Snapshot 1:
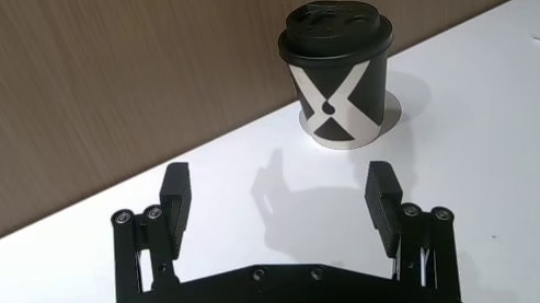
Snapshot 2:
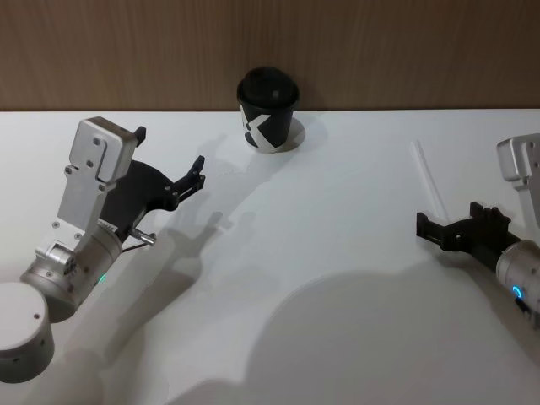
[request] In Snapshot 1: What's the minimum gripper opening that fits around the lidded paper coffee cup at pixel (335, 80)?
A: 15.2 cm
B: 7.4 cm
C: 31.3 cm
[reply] B: 7.4 cm
